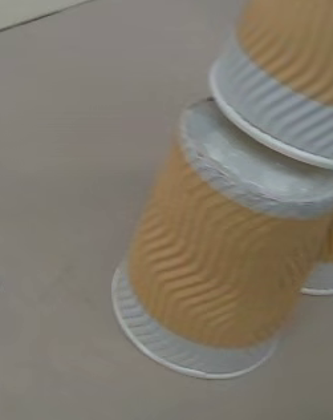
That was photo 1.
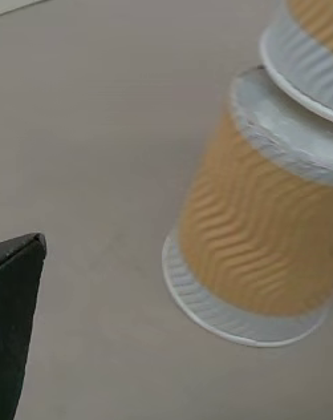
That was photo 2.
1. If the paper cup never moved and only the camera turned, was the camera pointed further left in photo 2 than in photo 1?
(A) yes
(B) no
(A) yes
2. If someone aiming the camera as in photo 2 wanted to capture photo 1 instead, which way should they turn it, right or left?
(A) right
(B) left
(A) right
